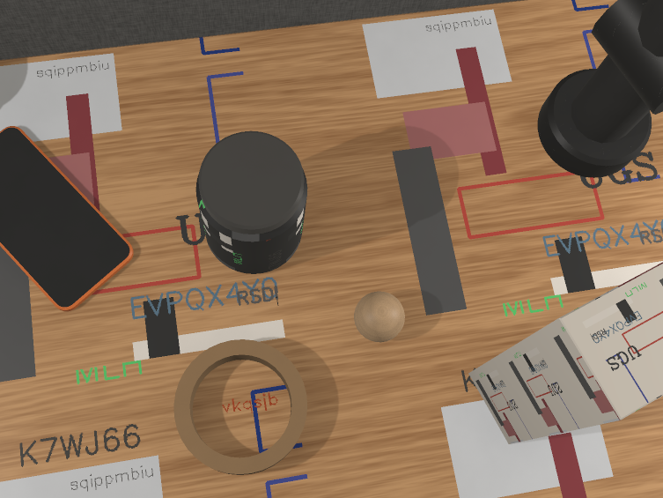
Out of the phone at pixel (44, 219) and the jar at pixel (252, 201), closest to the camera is the jar.
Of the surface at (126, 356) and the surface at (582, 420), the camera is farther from the surface at (126, 356).
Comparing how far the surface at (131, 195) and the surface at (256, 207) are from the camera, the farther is the surface at (131, 195).
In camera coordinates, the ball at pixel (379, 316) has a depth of 634 millimetres.
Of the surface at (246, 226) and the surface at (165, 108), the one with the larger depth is the surface at (165, 108).
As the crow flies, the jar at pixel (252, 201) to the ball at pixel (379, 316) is 138 millimetres.
